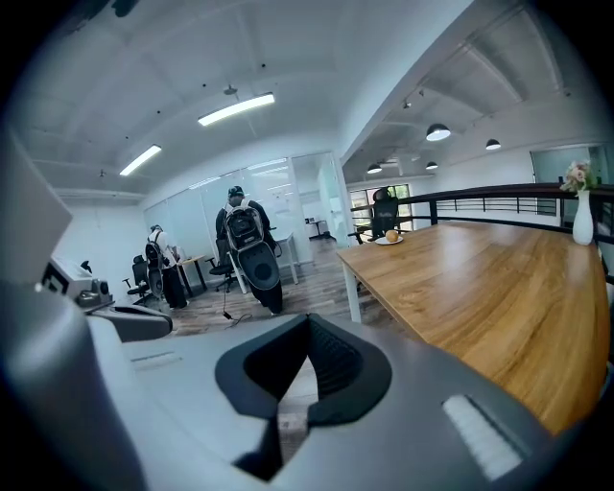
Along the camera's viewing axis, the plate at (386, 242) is 0.75 m out.
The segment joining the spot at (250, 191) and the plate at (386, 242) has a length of 2.96 m.
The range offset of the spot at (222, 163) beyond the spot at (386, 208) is 1.16 m.
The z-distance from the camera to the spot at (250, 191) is 2.91 m.
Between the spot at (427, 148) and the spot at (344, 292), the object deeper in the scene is the spot at (427, 148).
